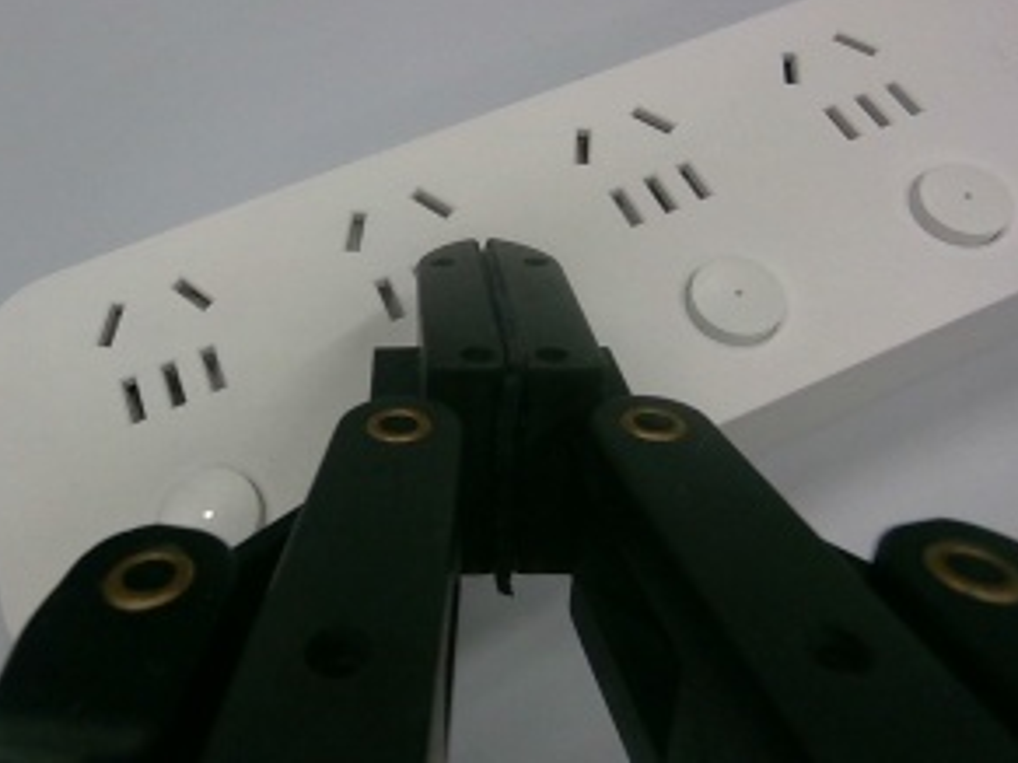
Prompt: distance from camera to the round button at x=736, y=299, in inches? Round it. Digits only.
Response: 5

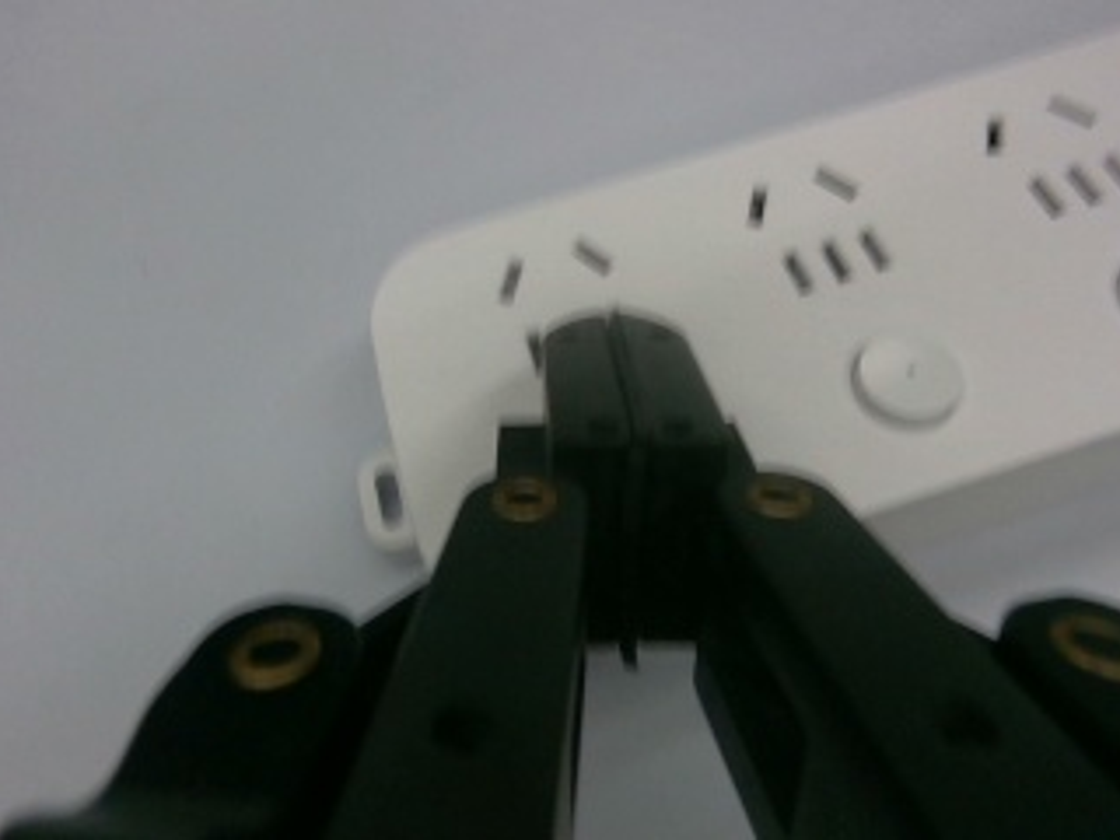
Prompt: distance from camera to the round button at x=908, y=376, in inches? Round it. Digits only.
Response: 4

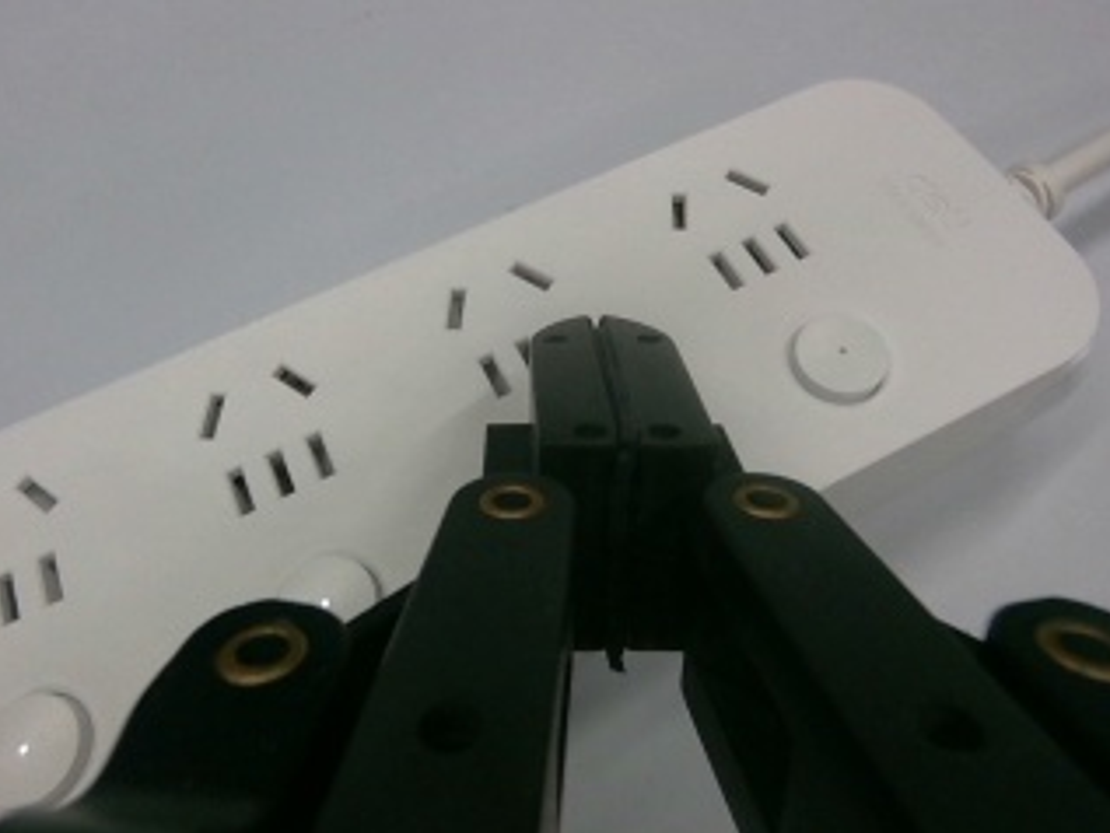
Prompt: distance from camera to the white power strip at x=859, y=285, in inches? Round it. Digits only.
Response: 5

